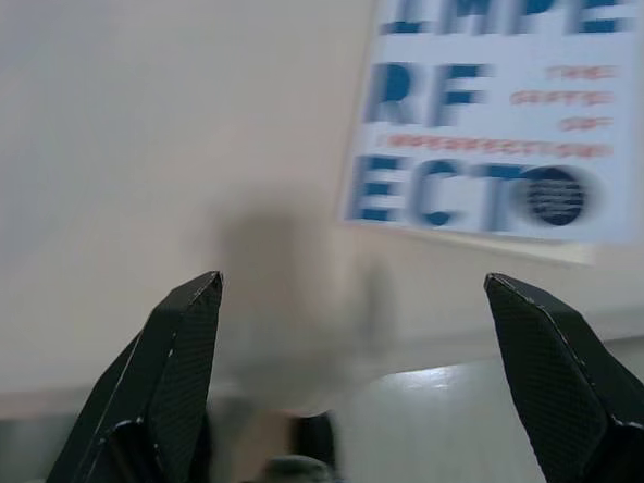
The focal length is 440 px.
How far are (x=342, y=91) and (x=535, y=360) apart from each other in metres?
0.234

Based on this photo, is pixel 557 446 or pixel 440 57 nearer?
pixel 557 446

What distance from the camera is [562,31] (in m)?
0.253

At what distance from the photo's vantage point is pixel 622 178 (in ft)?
0.774

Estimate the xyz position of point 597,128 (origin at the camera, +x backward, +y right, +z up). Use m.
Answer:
(-0.240, 0.151, 0.062)

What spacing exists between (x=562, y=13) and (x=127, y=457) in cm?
30.3

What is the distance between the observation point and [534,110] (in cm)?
25.0

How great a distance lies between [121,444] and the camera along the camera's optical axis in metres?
0.064

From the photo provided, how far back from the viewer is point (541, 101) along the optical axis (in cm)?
25.0

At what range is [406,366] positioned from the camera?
263 mm

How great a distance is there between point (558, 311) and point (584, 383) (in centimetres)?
1.6

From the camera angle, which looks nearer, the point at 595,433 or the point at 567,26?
the point at 595,433

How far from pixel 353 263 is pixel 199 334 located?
18.2 centimetres

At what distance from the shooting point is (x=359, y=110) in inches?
10.71

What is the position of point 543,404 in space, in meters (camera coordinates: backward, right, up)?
(-0.082, 0.041, -0.030)

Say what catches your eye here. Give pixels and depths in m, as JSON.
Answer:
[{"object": "book", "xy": [491, 114], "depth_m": 0.255}]

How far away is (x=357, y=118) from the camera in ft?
0.902
